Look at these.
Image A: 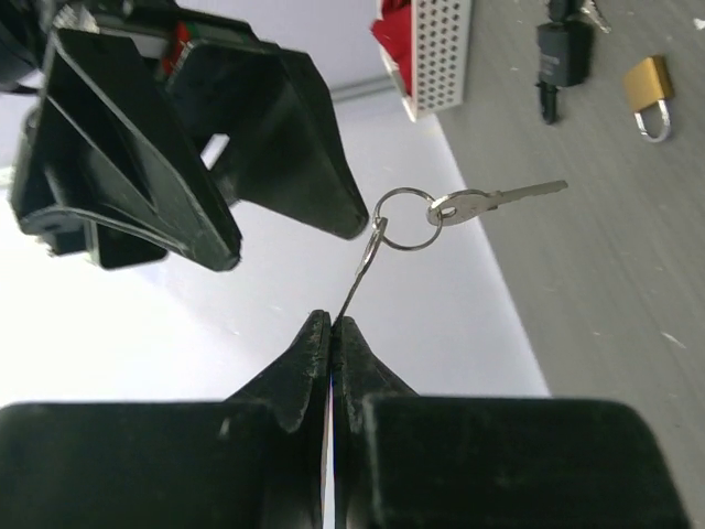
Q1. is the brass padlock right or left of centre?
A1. Right

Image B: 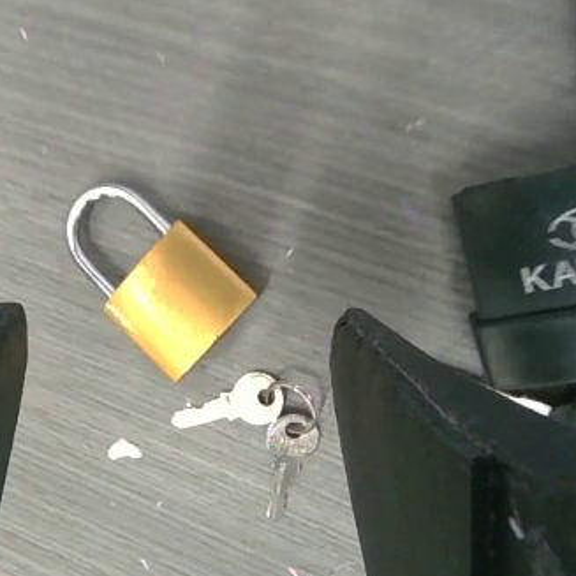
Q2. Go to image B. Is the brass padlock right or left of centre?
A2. Left

